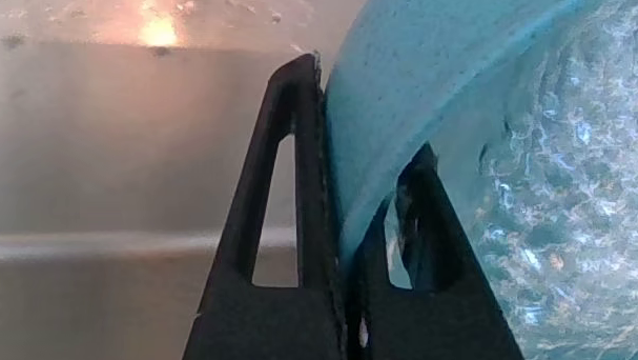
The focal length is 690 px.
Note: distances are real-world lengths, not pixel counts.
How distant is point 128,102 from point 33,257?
9.9cm

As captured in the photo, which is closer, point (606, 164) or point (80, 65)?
point (606, 164)

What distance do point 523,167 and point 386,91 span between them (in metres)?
0.07

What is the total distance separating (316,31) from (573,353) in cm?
24.8

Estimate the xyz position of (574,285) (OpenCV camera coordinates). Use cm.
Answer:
(5.7, 2.3, 16.1)

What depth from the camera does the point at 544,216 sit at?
0.506ft

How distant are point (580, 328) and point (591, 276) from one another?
1.2 centimetres

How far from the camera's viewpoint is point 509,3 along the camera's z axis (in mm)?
82

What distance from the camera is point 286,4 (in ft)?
1.16

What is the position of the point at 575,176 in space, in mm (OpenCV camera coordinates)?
(54, -1, 151)

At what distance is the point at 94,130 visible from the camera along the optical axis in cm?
34.1

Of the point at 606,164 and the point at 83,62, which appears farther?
the point at 83,62

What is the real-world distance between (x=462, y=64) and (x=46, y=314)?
0.30 metres

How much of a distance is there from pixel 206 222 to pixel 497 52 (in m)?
0.33

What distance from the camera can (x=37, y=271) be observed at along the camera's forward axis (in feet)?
1.16

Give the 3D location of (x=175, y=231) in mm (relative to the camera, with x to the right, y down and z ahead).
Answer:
(-83, 29, 390)

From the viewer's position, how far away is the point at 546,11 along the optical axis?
0.08 metres

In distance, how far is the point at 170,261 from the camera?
1.248 ft

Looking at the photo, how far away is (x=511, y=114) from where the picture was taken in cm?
14.4

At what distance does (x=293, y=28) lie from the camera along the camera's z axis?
363 mm

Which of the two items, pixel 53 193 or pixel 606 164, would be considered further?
pixel 53 193
